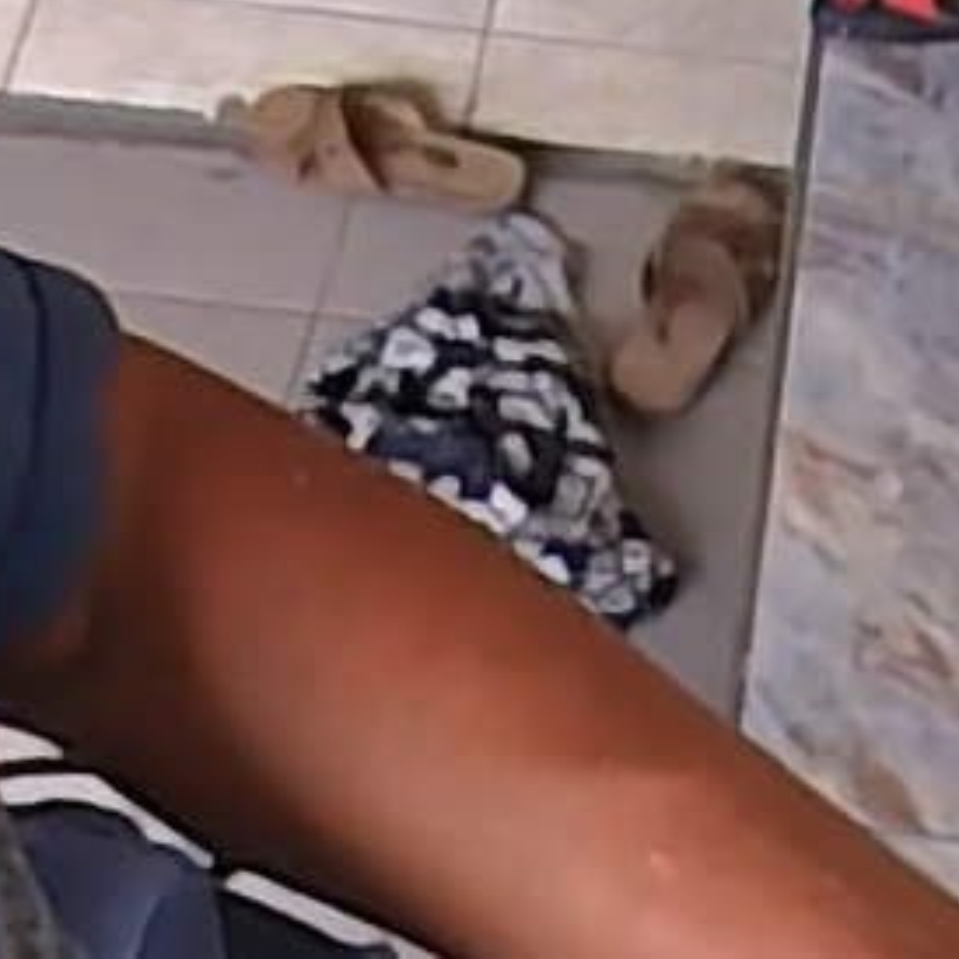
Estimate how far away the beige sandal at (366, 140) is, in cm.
190.3
